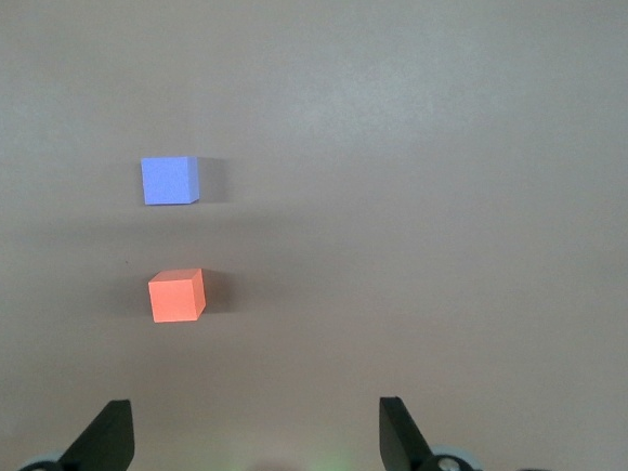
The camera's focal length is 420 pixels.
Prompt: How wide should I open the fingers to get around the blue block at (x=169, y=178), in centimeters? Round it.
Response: 7

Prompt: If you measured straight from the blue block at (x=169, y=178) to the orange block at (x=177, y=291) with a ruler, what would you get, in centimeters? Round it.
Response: 16

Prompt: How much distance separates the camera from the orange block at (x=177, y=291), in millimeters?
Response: 580

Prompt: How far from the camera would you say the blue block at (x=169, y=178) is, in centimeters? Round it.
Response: 54

